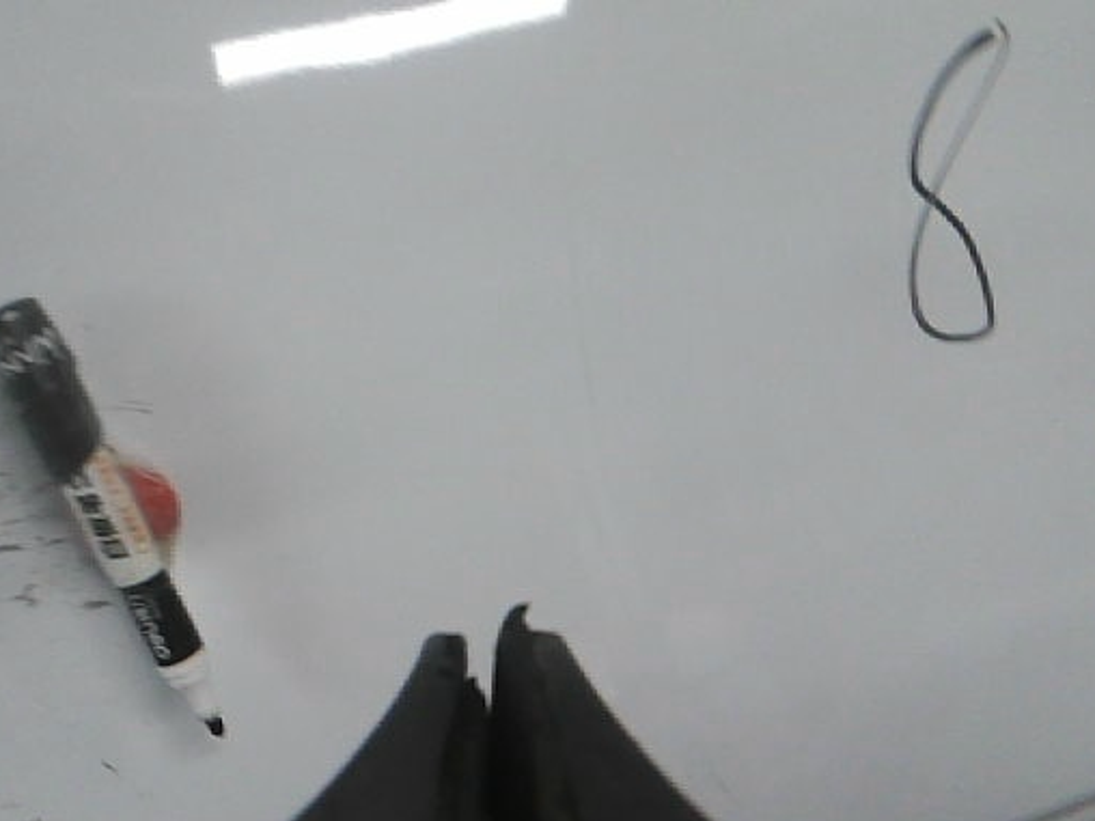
### What depth would a depth sensor at the camera report for the marker located at <35, 365> (mm)?
276

### So how long's the marker located at <35, 365> (mm)?
121

